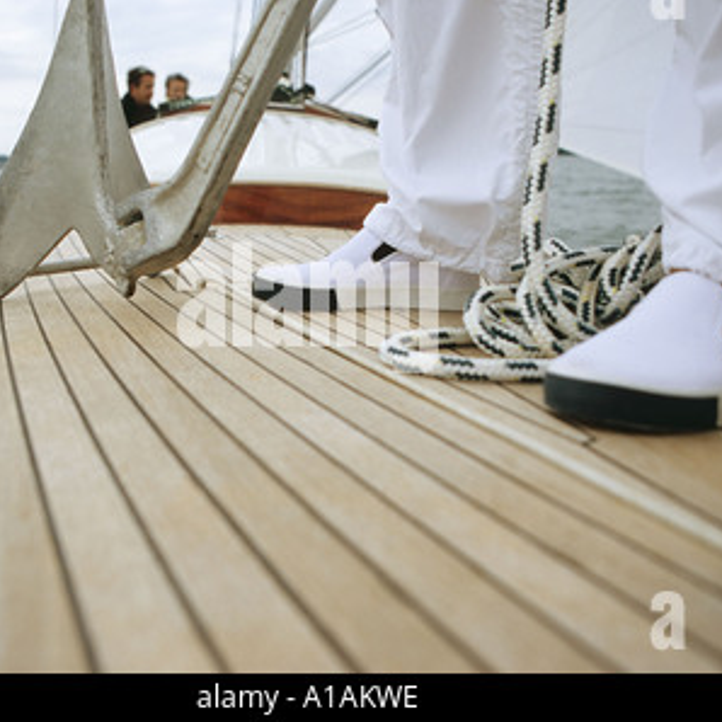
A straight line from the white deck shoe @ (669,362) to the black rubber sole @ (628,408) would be 4.8 centimeters long.
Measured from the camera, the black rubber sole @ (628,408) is 57.3 centimeters away.
